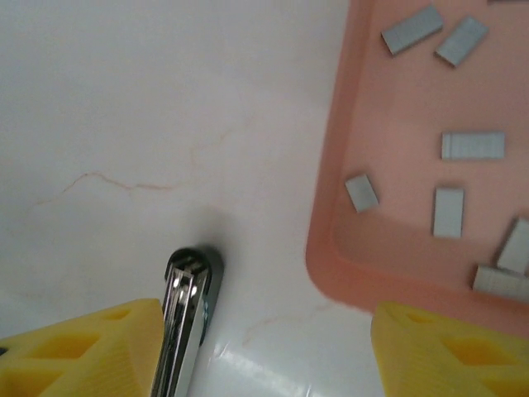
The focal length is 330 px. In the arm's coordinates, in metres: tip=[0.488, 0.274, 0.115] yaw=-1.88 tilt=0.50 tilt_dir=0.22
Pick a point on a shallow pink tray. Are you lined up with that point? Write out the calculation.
Shallow pink tray: pixel (372, 256)
Going straight down, the gripper lands at: (308, 255)
Offset right in the picture ≈ 0.033 m
Offset up in the picture ≈ -0.001 m
Picture right, in the arm's axes = (cos(yaw), sin(yaw)) = (cos(-1.88), sin(-1.88)) = (-0.304, -0.953)
Picture up, in the arm's axes = (-sin(yaw), cos(yaw)) = (0.953, -0.304)
Move = offset right × picture right + offset up × picture up = 0.033 × (-0.304, -0.953) + (-0.001) × (0.953, -0.304) = (-0.011, -0.031) m
Goal = tip + move = (0.488, 0.274) + (-0.011, -0.031) = (0.477, 0.243) m
Distance to move = √((-0.011)² + (-0.031)²) = 0.033 m
Lined up (within 0.02 m)? 0.033 ≥ 0.02, so no
